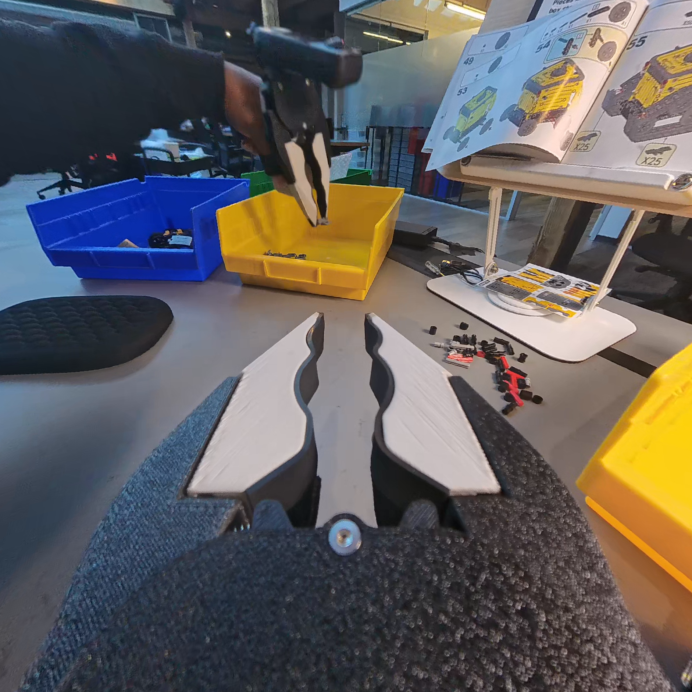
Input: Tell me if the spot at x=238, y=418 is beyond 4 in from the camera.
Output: Nope
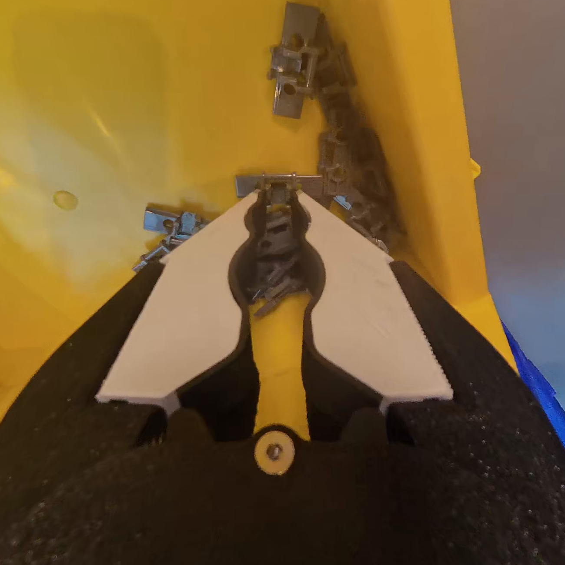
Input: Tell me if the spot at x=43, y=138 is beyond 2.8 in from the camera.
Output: Yep
